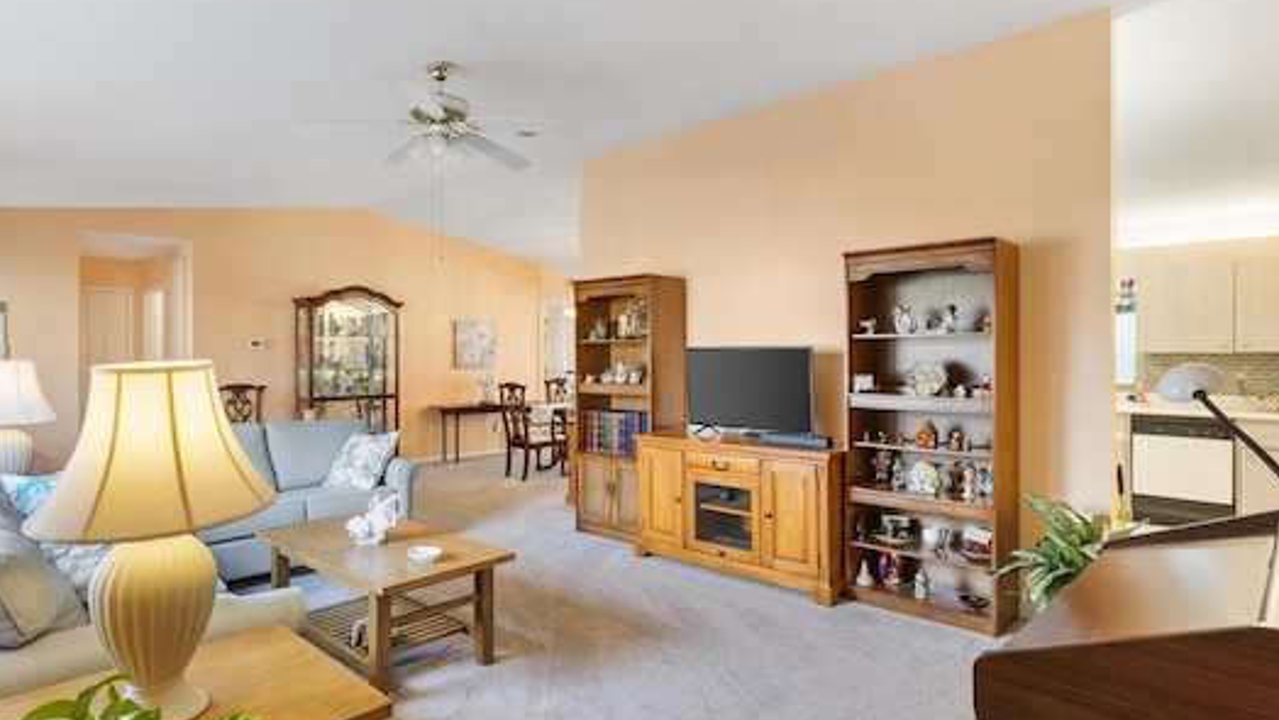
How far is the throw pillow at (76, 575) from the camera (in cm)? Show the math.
Opposite edges: (41, 550), (109, 550)
Real size ≈ 23.6 cm
Size in the image = 109 - 41 = 68 px
Focal length ≈ 730 px
Distance from the camera = focal length · real size / size in the image = 730 · 23.6 / 68 = 253.4 cm
